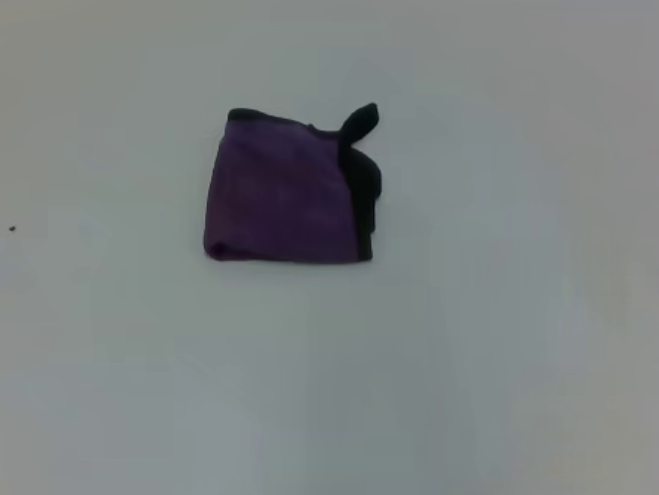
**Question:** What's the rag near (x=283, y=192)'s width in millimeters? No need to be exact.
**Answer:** 116 mm.

